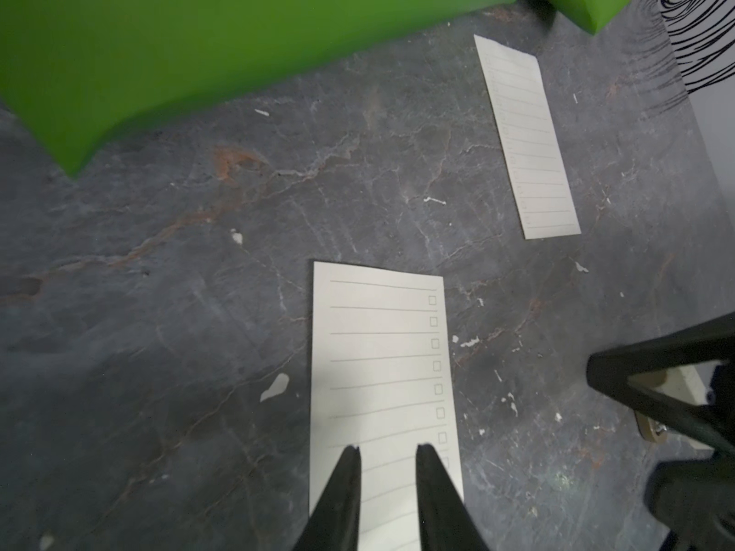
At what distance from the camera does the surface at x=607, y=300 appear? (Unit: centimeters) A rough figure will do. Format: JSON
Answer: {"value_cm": 23}
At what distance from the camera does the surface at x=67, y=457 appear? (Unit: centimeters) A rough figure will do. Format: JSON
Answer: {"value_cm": 9}
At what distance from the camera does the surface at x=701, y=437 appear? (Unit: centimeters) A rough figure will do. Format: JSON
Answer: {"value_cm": 13}
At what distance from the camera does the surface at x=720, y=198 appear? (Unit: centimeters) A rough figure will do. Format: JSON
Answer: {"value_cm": 40}
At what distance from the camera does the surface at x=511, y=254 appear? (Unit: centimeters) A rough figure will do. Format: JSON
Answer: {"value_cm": 19}
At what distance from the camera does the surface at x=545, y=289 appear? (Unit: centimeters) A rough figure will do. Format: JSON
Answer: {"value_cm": 20}
